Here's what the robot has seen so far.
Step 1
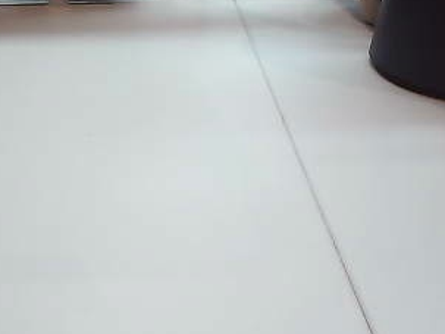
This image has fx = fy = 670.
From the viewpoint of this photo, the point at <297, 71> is 0.59 meters away.
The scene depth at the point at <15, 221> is 0.38 meters.
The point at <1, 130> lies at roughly 0.48 meters from the camera.
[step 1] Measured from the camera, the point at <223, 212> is 0.40 meters away.
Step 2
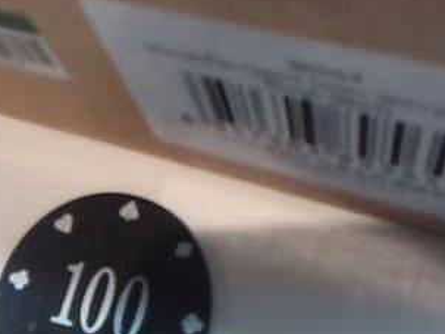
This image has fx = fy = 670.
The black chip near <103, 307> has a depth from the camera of 0.11 meters.
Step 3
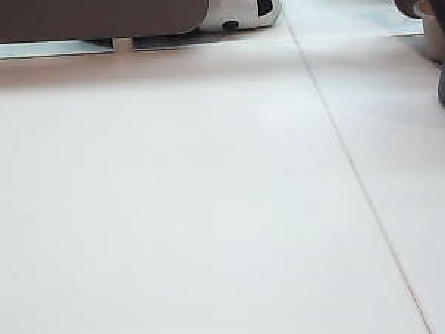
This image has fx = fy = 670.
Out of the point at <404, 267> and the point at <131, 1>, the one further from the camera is the point at <131, 1>.
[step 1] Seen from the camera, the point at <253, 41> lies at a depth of 0.65 meters.
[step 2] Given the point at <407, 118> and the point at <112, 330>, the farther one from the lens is the point at <112, 330>.
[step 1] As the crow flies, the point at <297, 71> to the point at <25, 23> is 0.29 meters.
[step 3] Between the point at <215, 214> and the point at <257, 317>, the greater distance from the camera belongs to the point at <215, 214>.
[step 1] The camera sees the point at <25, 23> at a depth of 0.68 meters.
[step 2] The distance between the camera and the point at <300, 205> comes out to 0.11 meters.
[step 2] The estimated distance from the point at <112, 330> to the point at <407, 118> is 0.06 meters.
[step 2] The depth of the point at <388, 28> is 0.06 meters.
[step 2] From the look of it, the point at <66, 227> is 0.12 meters from the camera.
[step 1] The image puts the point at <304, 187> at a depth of 0.43 meters.
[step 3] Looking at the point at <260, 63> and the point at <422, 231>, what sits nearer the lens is the point at <422, 231>.
